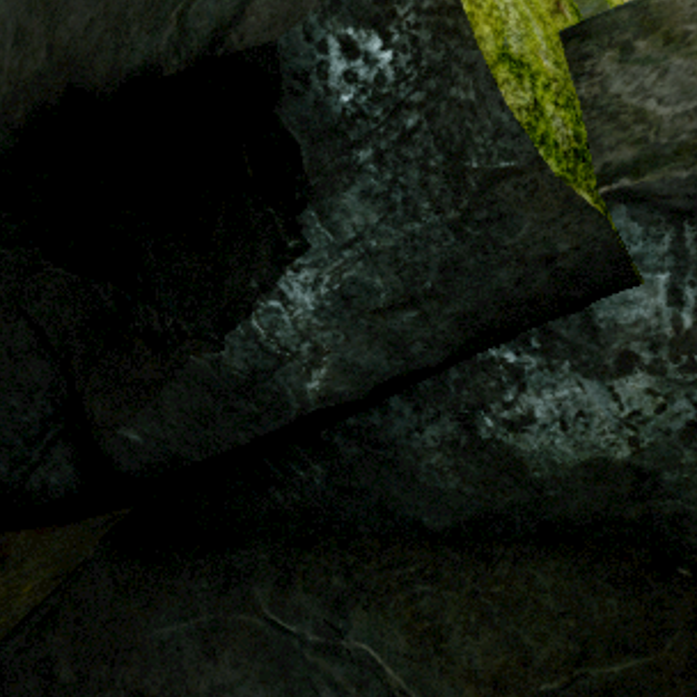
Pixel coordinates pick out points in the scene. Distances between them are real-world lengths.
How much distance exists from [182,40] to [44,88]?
78 cm

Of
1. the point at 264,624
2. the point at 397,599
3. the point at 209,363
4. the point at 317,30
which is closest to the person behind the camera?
the point at 317,30

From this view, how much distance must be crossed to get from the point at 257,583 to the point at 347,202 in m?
1.77

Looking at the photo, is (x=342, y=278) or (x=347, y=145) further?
(x=342, y=278)

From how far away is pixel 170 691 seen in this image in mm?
3183

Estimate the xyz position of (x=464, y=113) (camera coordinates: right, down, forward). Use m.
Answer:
(0.29, -0.60, 1.89)

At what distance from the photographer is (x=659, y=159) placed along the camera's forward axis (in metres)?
2.05

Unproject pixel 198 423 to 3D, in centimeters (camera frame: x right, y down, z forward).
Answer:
(-57, 28, 271)

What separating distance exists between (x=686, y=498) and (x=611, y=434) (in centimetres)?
32

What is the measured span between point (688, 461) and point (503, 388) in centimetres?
60

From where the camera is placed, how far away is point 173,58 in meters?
2.05

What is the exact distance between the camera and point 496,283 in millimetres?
2184

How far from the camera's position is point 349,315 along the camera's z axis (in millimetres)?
2303

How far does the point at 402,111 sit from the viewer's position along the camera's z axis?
1.90 meters

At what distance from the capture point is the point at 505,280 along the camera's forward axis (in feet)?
7.13

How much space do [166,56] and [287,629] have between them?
2.17 m

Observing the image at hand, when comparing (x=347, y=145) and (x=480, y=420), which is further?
(x=480, y=420)

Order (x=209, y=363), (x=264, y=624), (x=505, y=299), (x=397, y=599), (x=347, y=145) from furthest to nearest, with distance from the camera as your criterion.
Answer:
(x=264, y=624) → (x=397, y=599) → (x=209, y=363) → (x=505, y=299) → (x=347, y=145)

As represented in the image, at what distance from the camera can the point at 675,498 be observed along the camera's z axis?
2464 millimetres

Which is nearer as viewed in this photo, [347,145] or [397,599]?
[347,145]

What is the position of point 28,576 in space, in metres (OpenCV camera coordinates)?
(-1.88, 1.33, 4.18)

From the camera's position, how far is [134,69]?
7.03ft

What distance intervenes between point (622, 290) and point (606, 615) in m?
1.10
